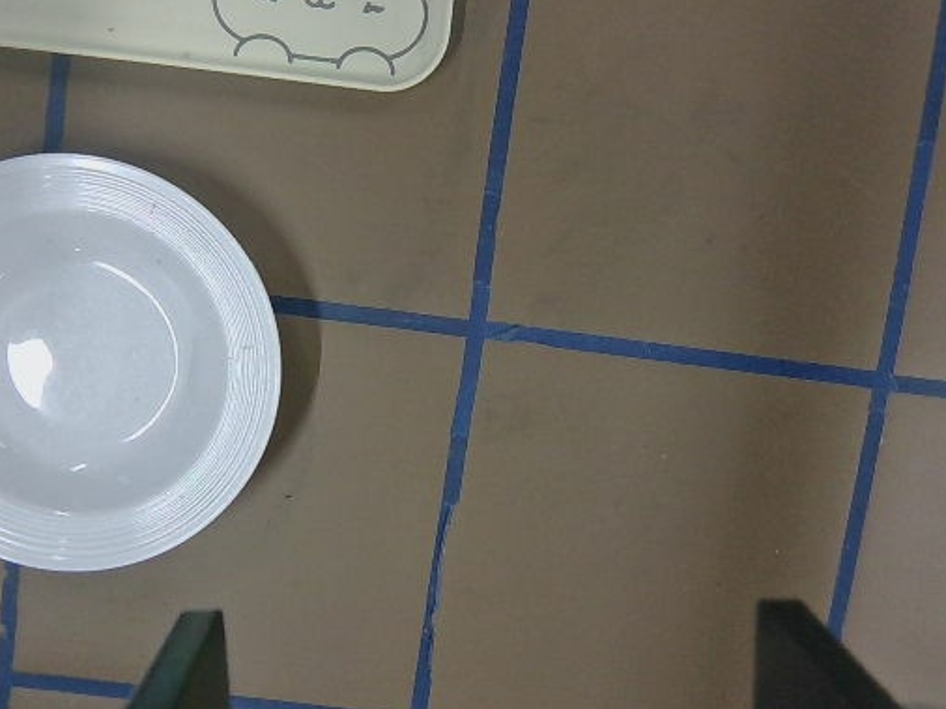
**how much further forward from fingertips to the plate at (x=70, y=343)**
The plate at (x=70, y=343) is 0.323 meters ahead.

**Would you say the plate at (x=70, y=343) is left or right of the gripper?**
Left for the plate at (x=70, y=343).

